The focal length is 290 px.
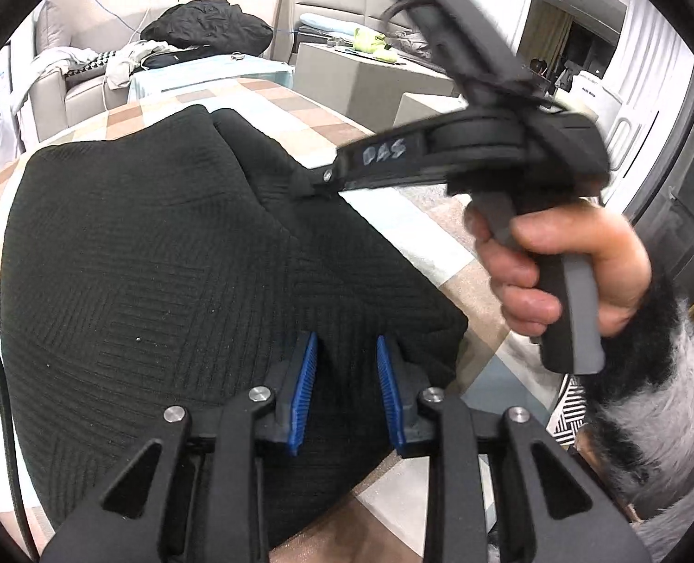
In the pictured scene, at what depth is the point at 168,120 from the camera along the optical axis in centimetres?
21.4

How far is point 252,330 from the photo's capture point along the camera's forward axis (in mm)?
127

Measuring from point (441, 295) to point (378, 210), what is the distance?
0.113 metres

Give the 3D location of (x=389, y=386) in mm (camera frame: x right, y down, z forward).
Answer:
(14, 34, 88)

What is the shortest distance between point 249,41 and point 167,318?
5.778 feet

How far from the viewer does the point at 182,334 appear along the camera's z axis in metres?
0.118

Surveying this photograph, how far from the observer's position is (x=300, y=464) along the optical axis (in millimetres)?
99

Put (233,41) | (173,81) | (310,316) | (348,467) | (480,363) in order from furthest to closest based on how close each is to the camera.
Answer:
(233,41) → (173,81) → (480,363) → (310,316) → (348,467)

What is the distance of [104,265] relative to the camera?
0.124 meters

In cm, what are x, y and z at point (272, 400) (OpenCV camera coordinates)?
(-2.2, 3.5, 7.8)

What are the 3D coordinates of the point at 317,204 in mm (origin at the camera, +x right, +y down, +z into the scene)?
(-20, -51, 183)

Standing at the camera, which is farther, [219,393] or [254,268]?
[254,268]

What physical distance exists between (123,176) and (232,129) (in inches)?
4.12

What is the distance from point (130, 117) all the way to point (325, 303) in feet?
1.489

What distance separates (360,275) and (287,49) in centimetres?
262.8

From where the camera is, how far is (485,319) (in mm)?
197

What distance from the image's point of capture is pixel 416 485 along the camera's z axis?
12.2 cm

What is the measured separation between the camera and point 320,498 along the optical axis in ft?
0.313

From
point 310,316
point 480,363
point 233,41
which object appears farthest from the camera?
point 233,41

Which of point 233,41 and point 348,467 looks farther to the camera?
point 233,41

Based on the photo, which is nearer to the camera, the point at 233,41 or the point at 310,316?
the point at 310,316

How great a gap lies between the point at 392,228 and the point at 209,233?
5.74 inches

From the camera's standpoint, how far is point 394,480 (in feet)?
0.401
